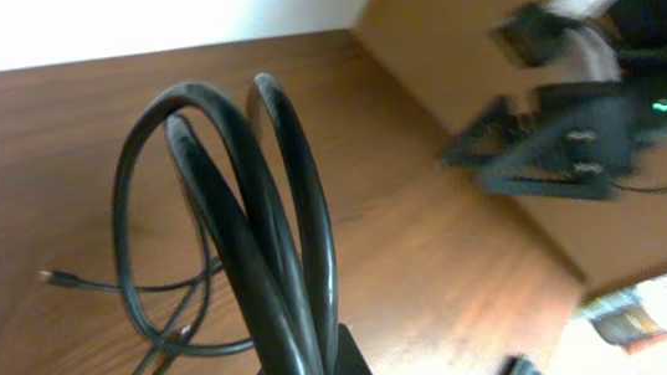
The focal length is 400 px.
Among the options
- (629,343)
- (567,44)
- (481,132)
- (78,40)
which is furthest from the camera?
(629,343)

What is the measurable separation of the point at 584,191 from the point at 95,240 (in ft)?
1.54

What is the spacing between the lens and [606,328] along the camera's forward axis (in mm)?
2093

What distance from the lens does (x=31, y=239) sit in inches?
16.35

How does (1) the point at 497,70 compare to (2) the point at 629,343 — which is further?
(2) the point at 629,343

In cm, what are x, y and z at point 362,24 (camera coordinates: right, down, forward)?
(7.1, -41.1, 103.3)

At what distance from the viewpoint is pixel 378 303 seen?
57.1 centimetres

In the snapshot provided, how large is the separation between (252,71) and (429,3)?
434 millimetres

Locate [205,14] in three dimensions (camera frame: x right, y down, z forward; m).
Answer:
(-0.216, -0.292, 0.683)

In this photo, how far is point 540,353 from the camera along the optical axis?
0.66m

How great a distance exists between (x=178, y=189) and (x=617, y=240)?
0.81 meters

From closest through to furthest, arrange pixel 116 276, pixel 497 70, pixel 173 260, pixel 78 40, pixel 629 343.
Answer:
pixel 116 276 < pixel 173 260 < pixel 78 40 < pixel 497 70 < pixel 629 343

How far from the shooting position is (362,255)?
2.006ft

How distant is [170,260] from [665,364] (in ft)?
8.32

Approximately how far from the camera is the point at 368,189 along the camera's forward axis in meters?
0.70

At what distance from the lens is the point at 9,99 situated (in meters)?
0.50

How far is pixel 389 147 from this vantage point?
80.9cm

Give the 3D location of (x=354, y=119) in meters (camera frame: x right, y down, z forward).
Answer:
(0.041, -0.134, 0.812)

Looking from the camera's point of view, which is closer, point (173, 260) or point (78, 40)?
point (173, 260)

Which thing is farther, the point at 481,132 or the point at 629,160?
the point at 481,132

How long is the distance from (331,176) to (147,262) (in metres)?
0.33

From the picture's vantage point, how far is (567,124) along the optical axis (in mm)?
248

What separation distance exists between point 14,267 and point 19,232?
0.134ft
